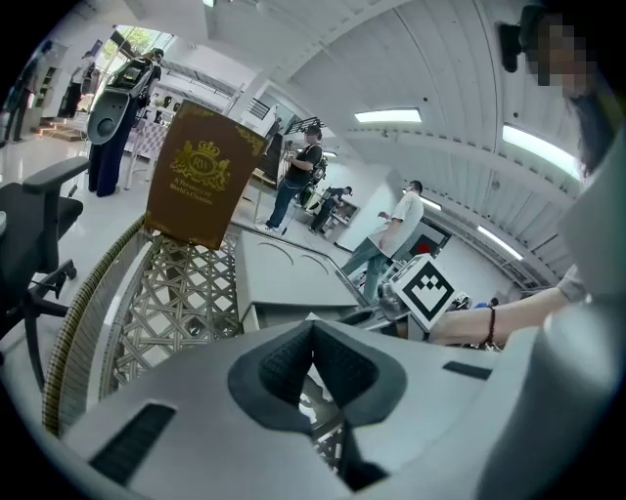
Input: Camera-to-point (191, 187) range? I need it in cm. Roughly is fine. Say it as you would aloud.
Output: Nineteen centimetres.
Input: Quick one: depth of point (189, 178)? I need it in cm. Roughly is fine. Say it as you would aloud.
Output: Eighteen centimetres.
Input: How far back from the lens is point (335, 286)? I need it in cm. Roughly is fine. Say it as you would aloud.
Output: Thirty-three centimetres.
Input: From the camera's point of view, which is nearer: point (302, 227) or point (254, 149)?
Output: Point (254, 149).
